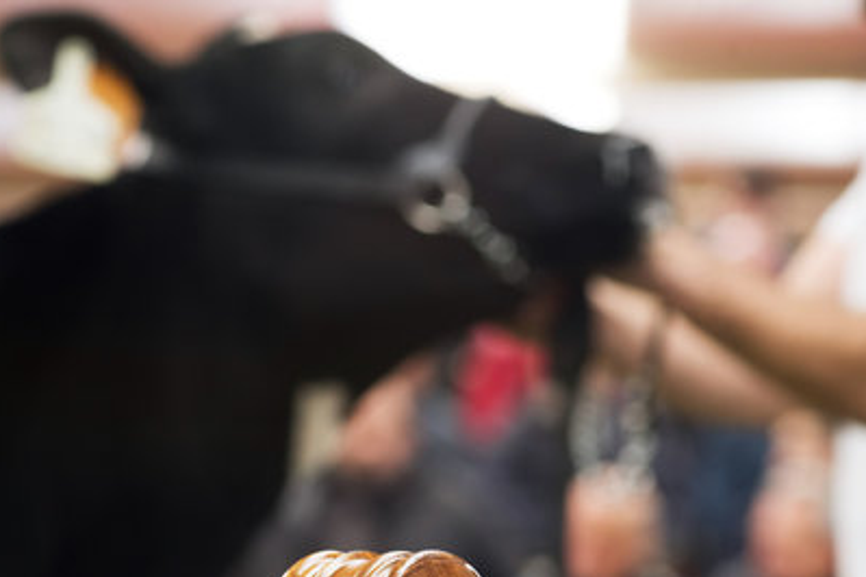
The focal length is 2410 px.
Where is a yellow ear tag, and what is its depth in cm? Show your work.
Position in the image: (79, 118)
Endpoints: (59, 174), (92, 50)
Span in pixels = sqrt((92 - 59)^2 + (174 - 50)^2) = 128 px
Physical span: about 9.1 cm
Depth = focal length * physical span / span in pixels = 2410 * 9.1 / 128 = 171.3 cm
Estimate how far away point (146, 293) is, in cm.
173.0
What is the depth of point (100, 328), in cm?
172.9
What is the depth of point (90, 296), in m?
1.733
